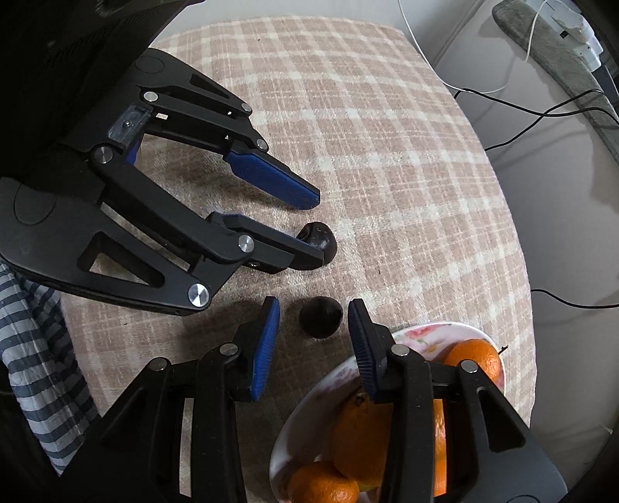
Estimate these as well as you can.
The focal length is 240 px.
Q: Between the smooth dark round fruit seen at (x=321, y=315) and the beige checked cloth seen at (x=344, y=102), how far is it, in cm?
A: 17.3
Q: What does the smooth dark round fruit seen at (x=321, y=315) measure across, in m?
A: 0.022
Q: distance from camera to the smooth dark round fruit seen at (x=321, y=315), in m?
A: 0.122
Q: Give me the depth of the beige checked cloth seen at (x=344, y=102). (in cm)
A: 18.0
